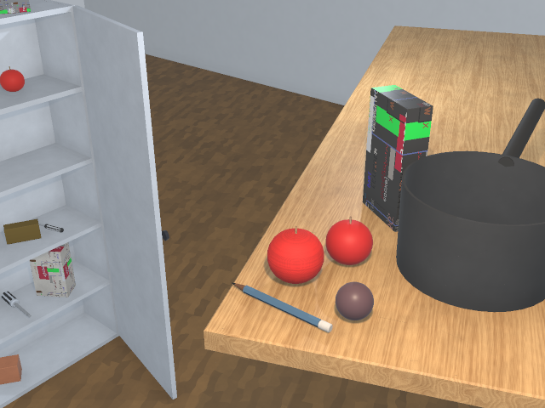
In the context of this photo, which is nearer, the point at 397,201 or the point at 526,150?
the point at 397,201

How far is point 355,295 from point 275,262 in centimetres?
10.9

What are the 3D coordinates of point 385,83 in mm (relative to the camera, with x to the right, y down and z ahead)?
(260, -277, 1496)

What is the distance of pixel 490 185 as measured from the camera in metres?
0.87

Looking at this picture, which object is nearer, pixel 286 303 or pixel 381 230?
pixel 286 303

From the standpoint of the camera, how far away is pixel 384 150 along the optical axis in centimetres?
88.7

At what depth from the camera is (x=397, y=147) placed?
2.802 ft

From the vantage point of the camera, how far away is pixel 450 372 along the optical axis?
0.65m

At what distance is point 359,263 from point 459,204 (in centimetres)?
17.5

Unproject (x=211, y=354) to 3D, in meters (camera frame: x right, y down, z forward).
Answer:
(-0.191, 0.474, 2.036)

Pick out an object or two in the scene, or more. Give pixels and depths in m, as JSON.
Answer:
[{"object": "pot", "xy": [471, 247], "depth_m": 0.708}, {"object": "pencil", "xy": [285, 308], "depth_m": 0.735}]

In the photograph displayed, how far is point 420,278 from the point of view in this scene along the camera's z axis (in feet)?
2.53

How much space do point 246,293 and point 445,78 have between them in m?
0.97

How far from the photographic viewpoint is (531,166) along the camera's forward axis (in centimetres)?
82.9

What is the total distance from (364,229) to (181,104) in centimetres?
345.1

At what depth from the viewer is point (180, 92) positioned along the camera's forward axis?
4.33 meters

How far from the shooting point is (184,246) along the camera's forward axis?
2609mm
